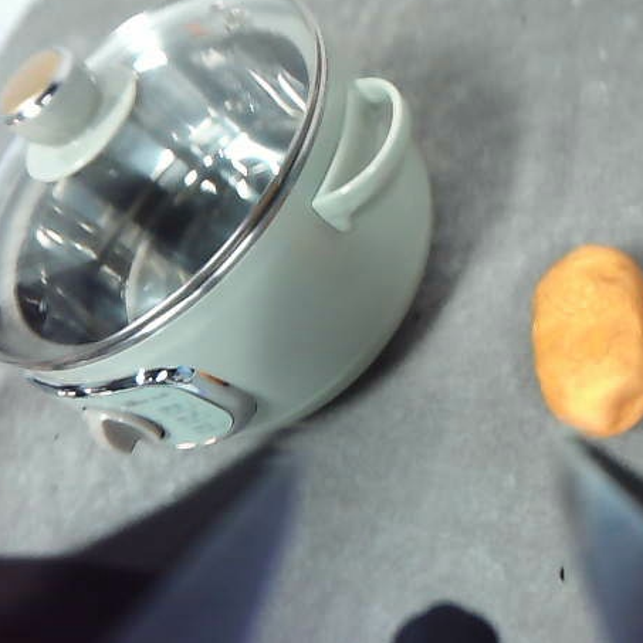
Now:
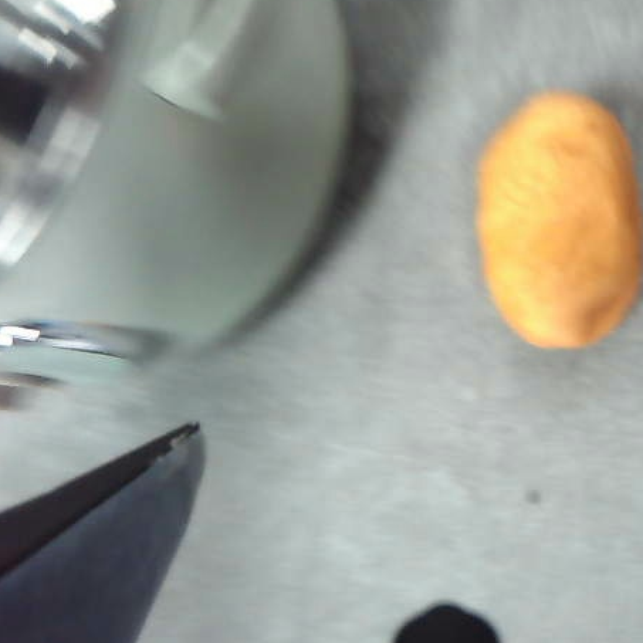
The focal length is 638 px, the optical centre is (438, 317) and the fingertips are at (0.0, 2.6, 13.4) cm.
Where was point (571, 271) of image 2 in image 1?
[605, 364]
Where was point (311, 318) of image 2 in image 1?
[375, 412]
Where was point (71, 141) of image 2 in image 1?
[237, 244]
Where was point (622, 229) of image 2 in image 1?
out of view
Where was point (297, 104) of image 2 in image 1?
[397, 237]
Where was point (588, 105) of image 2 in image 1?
[619, 253]
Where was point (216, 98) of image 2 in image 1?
[349, 215]
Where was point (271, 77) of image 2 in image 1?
[383, 213]
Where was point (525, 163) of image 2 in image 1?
[572, 285]
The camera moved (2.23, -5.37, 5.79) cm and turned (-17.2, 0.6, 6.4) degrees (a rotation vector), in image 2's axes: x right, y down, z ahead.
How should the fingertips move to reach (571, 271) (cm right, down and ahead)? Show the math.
Match in image 1: (605, 364)
Lens distortion: small
Without the rotation = (605, 364) rotated by (17.2, -0.6, -6.4) degrees = (596, 151)
Shift in y = 151 − 271 = -120 px
Pixels from centre = 151 − 317 = -166 px
Depth = (focal length × move down − pixels from centre × move ahead) / shift = (638 × (-5.37) − (-166) × 5.79) / (-120) = (-3426.06 − (-961.14)) / (-120) = -2464.92 / (-120) = 20.5 cm
Right of the camera = (x − centre x) × depth / focal length = (571 − 438) × 20.5 / 638 = 4.3 cm
Down from the camera = (y − centre y) × depth / focal length = (271 − 317) × 20.5 / 638 = -1.5 cm
Offset = (right, down, depth) − fingertips = (4.3, -1.5, 20.5) − (0.0, 2.6, 13.4) = (4.3, -4.1, 7.1) cm
Would closing now pinch that exact spot? no
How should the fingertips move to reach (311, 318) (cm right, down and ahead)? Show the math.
Match in image 1: (375, 412)
Lens distortion: small
Without the rotation = (375, 412) rotated by (17.2, -0.6, -6.4) degrees = (368, 226)
Shift in y = 226 − 318 = -92 px
Pixels from centre = 226 − 317 = -91 px
Depth = (focal length × move down − pixels from centre × move ahead) / shift = (638 × (-5.37) − (-91) × 5.79) / (-92) = (-3426.06 − (-526.89)) / (-92) = -2899.17 / (-92) = 31.5 cm
Right of the camera = (x − centre x) × depth / focal length = (311 − 438) × 31.5 / 638 = -6.3 cm
Down from the camera = (y − centre y) × depth / focal length = (318 − 317) × 31.5 / 638 = 0.0 cm
Offset = (right, down, depth) − fingertips = (-6.3, 0.0, 31.5) − (0.0, 2.6, 13.4) = (-6.3, -2.6, 18.1) cm
Would closing now pinch that exact spot? no
